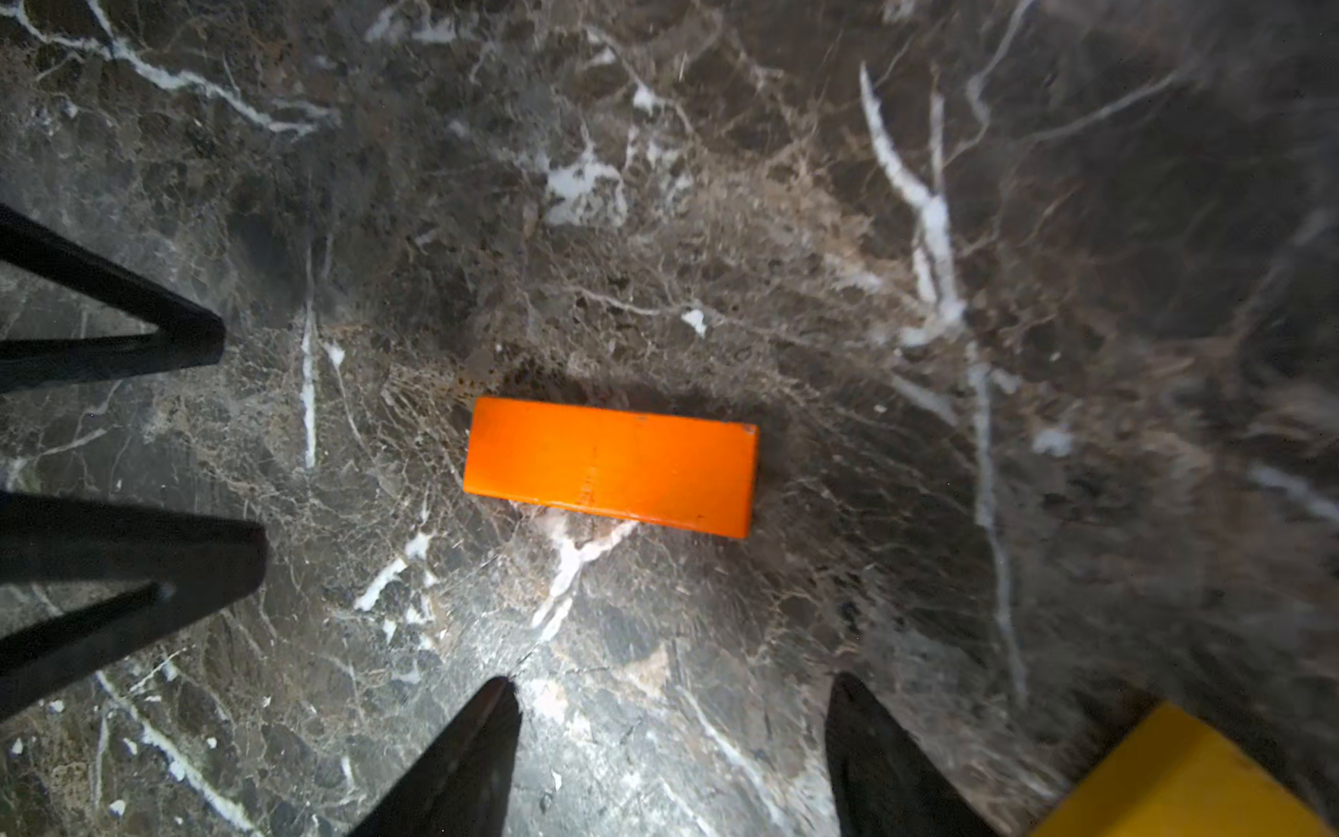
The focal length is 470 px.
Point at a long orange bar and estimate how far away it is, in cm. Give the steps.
Position in the image: (639, 466)
Edges: (468, 450), (753, 482)
Apparent span = sqrt((753 - 468)^2 + (482 - 450)^2) = 287 px
Actual span ≈ 8.8 cm
Distance = focal length * actual span / apparent span = 470 * 8.8 / 287 = 14.4 cm
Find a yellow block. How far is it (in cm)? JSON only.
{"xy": [1174, 782], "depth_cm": 9.9}
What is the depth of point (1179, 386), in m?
0.12
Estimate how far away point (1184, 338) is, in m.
0.12
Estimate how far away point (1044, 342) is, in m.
0.12
